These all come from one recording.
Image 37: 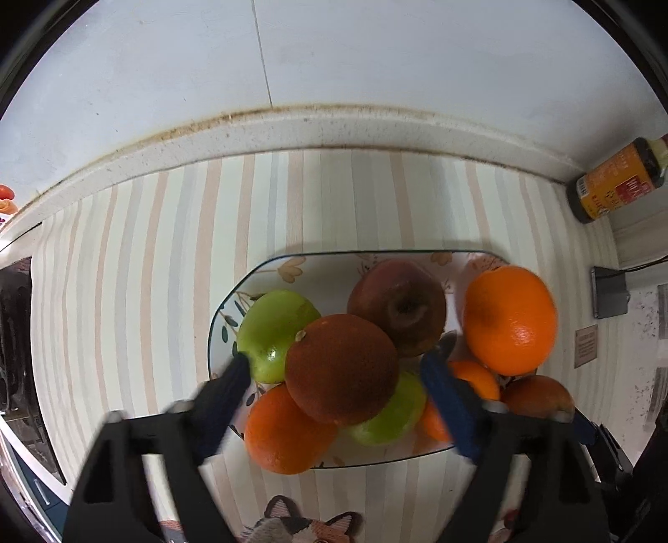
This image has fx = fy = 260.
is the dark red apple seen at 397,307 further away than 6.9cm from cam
Yes
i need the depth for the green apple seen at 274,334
13.8cm
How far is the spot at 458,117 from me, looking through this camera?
18.7cm
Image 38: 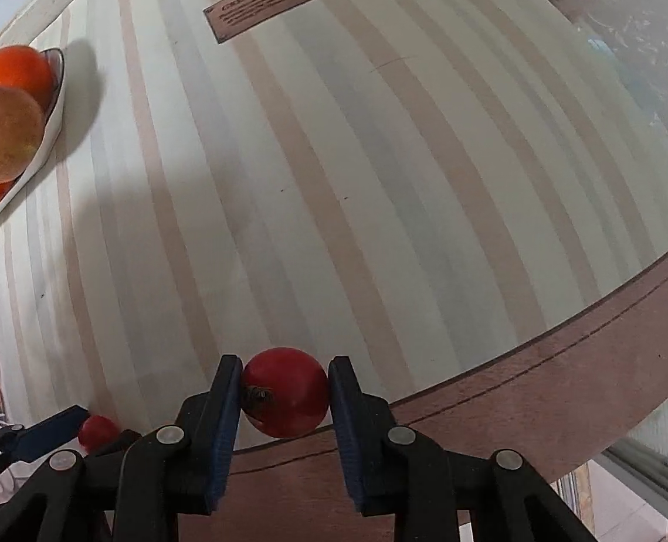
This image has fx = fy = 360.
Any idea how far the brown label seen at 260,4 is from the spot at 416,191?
17.0cm
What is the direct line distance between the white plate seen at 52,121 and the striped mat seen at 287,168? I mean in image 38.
19.1cm
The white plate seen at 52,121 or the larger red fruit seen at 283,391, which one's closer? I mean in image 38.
The larger red fruit
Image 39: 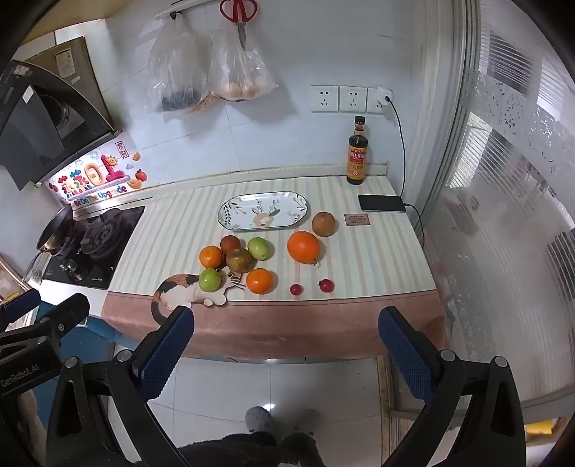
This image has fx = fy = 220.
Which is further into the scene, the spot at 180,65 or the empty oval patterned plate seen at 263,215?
The empty oval patterned plate seen at 263,215
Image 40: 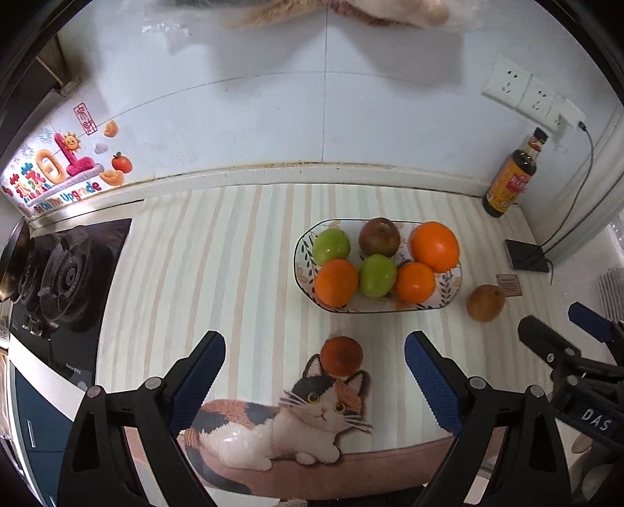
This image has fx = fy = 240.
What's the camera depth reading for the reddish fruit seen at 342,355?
27.5cm
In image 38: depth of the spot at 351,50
17.9cm
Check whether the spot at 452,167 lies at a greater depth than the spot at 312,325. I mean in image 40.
Yes
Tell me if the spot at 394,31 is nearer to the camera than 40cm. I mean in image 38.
Yes
